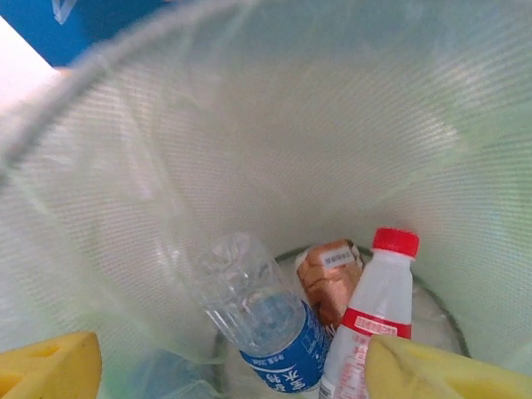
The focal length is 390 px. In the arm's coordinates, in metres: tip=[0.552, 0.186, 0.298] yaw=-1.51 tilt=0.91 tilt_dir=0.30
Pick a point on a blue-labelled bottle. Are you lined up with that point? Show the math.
Blue-labelled bottle: pixel (246, 294)
Spot straight below the gripper: (316, 372)
Offset right in the picture: about -0.043 m
Offset up in the picture: about 0.052 m
Picture right, in the arm's axes = (cos(yaw), sin(yaw)) = (cos(-1.51), sin(-1.51)) = (0.061, -0.998)
Picture up, in the arm's axes = (-sin(yaw), cos(yaw)) = (0.998, 0.061)
Move = offset right * picture right + offset up * picture up = -0.043 * (0.061, -0.998) + 0.052 * (0.998, 0.061) = (0.049, 0.046) m
Target = tip + move = (0.552, 0.186) + (0.049, 0.046) = (0.601, 0.232) m
Length of the move = sqrt(0.049^2 + 0.046^2) = 0.067 m
Lined up (within 0.02 m)? 0.067 >= 0.02, so no
